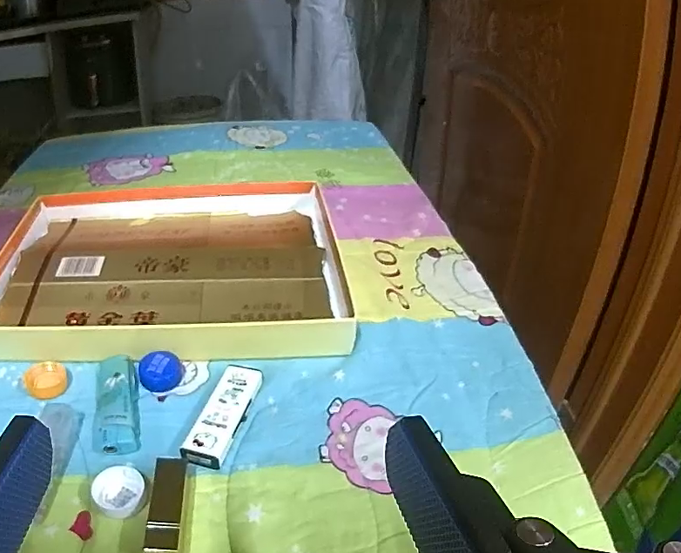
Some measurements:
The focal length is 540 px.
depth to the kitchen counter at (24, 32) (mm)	1506
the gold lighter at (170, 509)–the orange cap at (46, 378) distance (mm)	149
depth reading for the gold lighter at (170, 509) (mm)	253
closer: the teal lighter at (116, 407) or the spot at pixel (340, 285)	teal lighter at (116, 407)
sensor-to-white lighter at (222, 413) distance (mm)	321
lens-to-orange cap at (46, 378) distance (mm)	330
